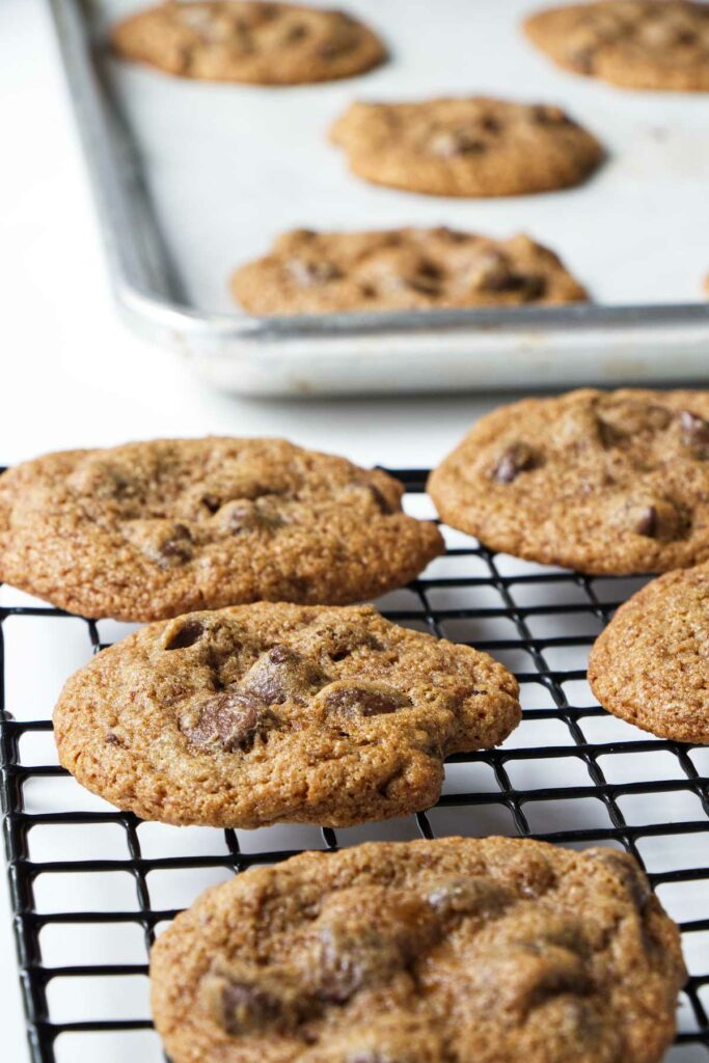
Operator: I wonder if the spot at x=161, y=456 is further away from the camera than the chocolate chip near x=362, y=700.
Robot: yes
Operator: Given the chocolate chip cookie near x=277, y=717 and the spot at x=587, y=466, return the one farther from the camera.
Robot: the spot at x=587, y=466
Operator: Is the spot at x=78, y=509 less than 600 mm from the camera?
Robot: yes
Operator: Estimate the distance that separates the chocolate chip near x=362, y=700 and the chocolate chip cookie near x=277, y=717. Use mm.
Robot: 15 mm
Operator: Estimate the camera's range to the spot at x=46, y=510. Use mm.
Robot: 415 mm
